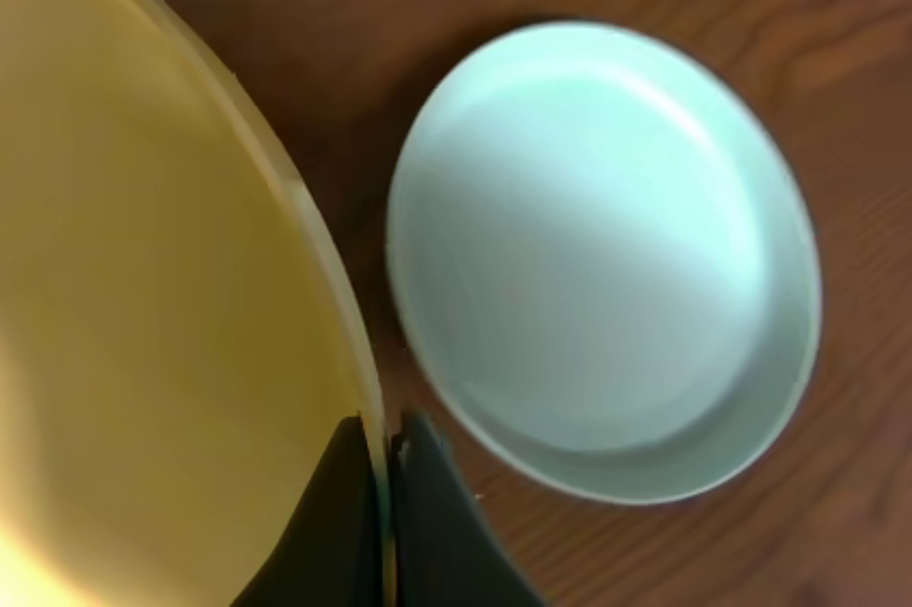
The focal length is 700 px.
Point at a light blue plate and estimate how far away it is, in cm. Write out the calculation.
Pixel: (610, 262)
Edges: (492, 41), (713, 484)
Size in pixels = sqrt((713 - 492)^2 + (484 - 41)^2) = 495 px
Physical size ≈ 18.6 cm
Depth = focal length * physical size / size in pixels = 700 * 18.6 / 495 = 26.3 cm
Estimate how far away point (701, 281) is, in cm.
29.2
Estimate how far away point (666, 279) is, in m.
0.291
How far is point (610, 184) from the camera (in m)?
0.297
